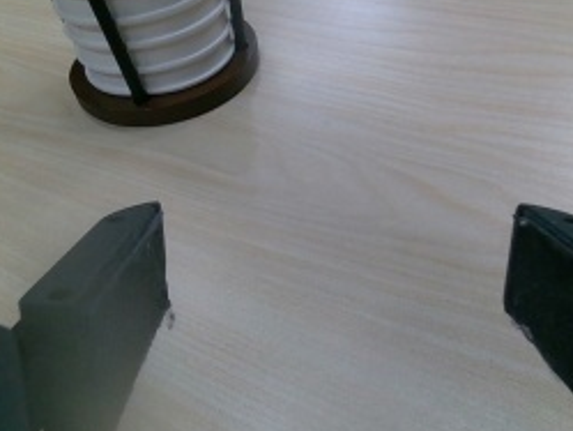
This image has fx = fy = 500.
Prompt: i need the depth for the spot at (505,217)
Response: 192 mm

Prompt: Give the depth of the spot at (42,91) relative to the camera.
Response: 290 mm

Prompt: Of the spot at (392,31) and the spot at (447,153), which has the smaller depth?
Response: The spot at (447,153)

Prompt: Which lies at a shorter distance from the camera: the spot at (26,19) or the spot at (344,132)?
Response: The spot at (344,132)

